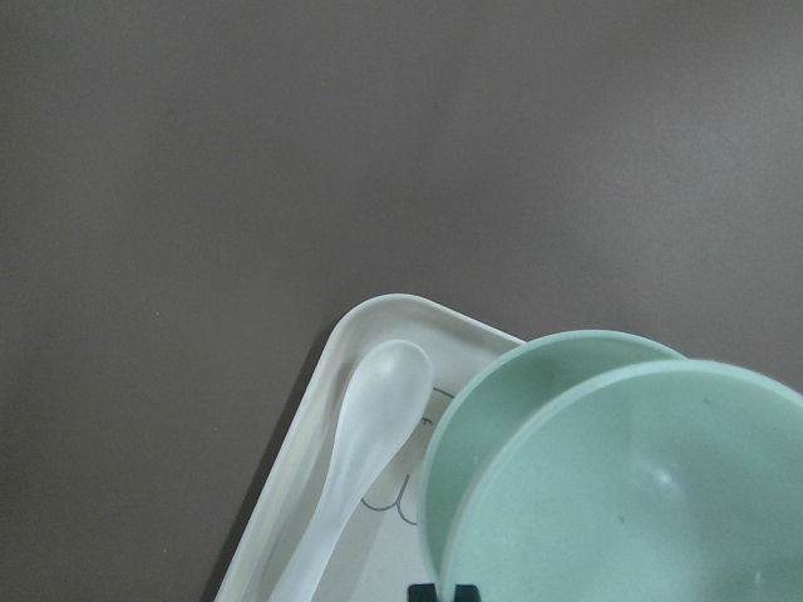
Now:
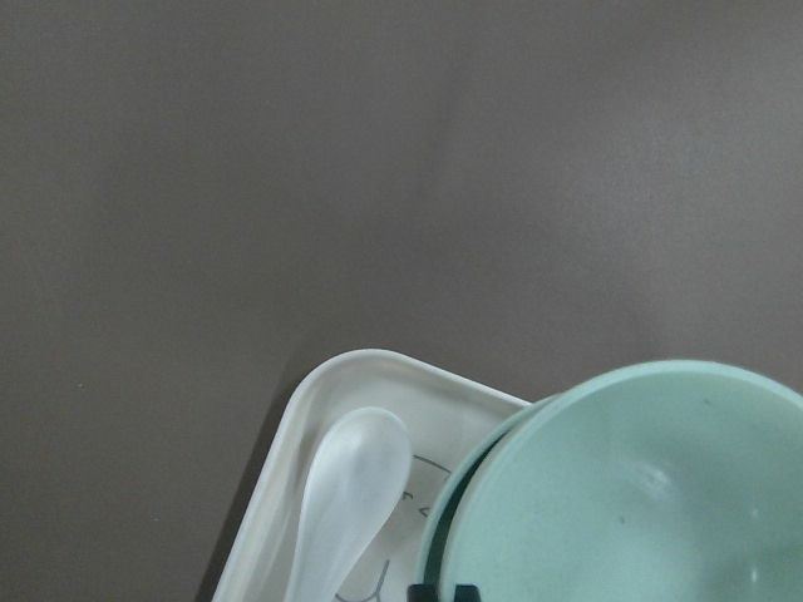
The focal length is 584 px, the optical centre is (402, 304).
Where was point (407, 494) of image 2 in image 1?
[426, 420]
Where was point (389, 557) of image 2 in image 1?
[409, 473]
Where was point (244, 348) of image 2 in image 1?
[294, 288]
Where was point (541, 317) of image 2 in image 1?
[551, 277]
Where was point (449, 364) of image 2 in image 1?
[469, 312]
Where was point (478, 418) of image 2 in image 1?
[491, 359]
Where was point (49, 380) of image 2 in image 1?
[131, 306]
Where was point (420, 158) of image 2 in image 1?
[452, 134]
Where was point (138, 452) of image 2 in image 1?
[202, 370]
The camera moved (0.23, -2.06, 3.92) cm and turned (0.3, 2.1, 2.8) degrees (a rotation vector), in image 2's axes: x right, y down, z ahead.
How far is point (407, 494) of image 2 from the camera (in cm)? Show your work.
In image 1: (426, 420)
Lens distortion: small
Corrected for the turn = (426, 420) rotated by (-0.3, -2.1, -2.8) degrees = (410, 422)
Disparity in y = 422 - 494 = -72 px
Pixels from centre = 422 - 304 = 118 px
Depth = (focal length * move down - pixels from centre * move ahead) / disparity = (584 * (-2.06) - 118 * 3.92) / (-72) = (-1203.04 - 462.56) / (-72) = -1665.6 / (-72) = 23.1 cm
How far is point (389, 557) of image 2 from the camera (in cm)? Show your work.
In image 1: (409, 473)
Lens distortion: small
Corrected for the turn = (409, 473) rotated by (-0.3, -2.1, -2.8) degrees = (396, 476)
Disparity in y = 476 - 557 = -81 px
Pixels from centre = 476 - 304 = 172 px
Depth = (focal length * move down - pixels from centre * move ahead) / disparity = (584 * (-2.06) - 172 * 3.92) / (-81) = (-1203.04 - 674.24) / (-81) = -1877.28 / (-81) = 23.2 cm
